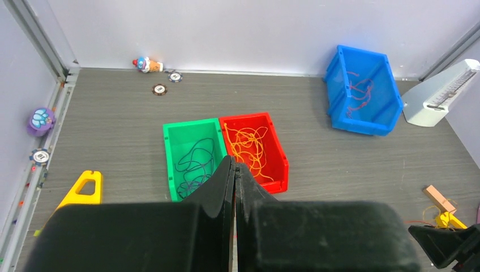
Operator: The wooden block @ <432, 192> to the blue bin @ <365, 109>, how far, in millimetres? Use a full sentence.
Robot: A string stretched from the wooden block @ <432, 192> to the blue bin @ <365, 109> would measure 275 millimeters.
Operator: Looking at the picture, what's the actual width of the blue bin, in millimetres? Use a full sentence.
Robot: Width-wise, the blue bin comes in at 200 millimeters.
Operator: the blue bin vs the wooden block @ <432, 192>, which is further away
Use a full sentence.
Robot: Given the blue bin and the wooden block @ <432, 192>, the farther one from the lens is the blue bin.
